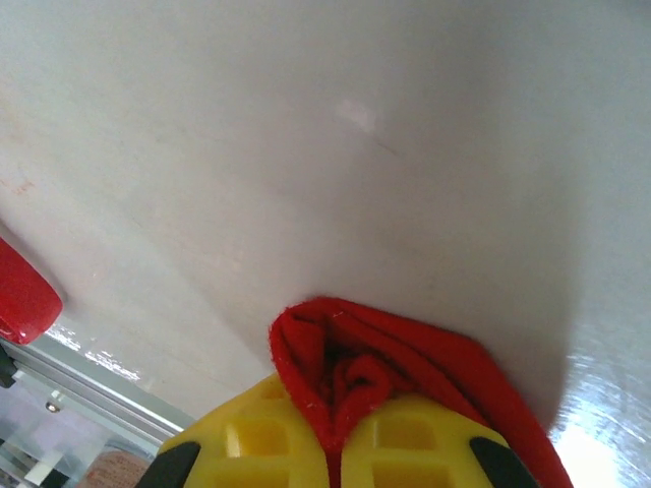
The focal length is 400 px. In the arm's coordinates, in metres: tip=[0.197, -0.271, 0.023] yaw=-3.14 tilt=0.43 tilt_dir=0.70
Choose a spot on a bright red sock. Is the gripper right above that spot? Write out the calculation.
Bright red sock: at (407, 366)
Going straight down, the gripper lands at: (342, 364)
Offset right in the image ≈ 0.015 m
Offset up in the image ≈ 0.018 m
Image right, in the arm's axes = (cos(yaw), sin(yaw)) = (cos(-3.14), sin(-3.14)) = (-1.000, -0.002)
Image up, in the arm's axes = (-sin(yaw), cos(yaw)) = (0.002, -1.000)
Move = offset right * image right + offset up * image up = 0.015 * (-1.000, -0.002) + 0.018 * (0.002, -1.000) = (-0.015, -0.018) m
New position = tip + move = (0.197, -0.271) + (-0.015, -0.018) = (0.182, -0.289) m
Distance to move = sqrt((-0.015)^2 + (-0.018)^2) = 0.023 m
Lined up (within 0.02 m)? 0.023 >= 0.02, so no
